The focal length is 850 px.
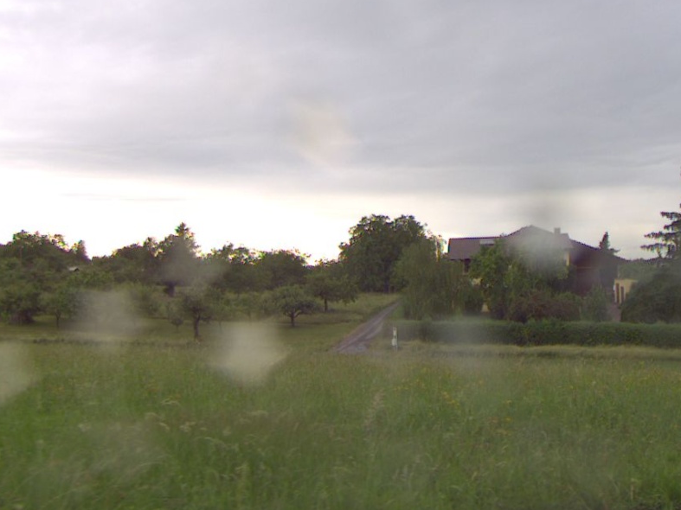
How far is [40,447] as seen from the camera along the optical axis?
212 inches

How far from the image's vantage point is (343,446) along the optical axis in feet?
20.5

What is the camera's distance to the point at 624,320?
61.7m

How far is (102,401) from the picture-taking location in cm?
860

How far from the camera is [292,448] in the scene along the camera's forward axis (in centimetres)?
573

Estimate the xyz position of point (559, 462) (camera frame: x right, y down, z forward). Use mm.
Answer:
(1411, 1285, 5439)

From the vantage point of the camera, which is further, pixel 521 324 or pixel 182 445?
pixel 521 324

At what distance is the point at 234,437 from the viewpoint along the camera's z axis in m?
5.59

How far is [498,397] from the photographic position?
9198 millimetres

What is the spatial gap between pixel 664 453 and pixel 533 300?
58470 mm

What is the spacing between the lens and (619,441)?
7.19 m

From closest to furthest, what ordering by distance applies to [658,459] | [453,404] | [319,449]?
[319,449] → [658,459] → [453,404]

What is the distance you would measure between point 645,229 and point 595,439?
6315 centimetres

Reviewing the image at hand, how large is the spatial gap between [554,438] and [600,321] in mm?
57780

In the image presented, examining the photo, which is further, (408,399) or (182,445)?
(408,399)

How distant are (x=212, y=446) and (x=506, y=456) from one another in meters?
2.03

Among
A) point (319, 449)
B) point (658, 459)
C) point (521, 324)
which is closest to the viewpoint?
point (319, 449)

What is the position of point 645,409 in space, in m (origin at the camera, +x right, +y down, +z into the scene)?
(2.84, 1.39, 7.89)

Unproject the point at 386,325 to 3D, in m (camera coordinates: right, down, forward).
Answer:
(3.71, 5.58, 69.36)

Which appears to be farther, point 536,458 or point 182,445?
point 536,458

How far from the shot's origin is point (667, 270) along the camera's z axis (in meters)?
64.0

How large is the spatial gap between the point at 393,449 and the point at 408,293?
65.9m

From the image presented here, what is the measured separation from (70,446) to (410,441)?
241 centimetres
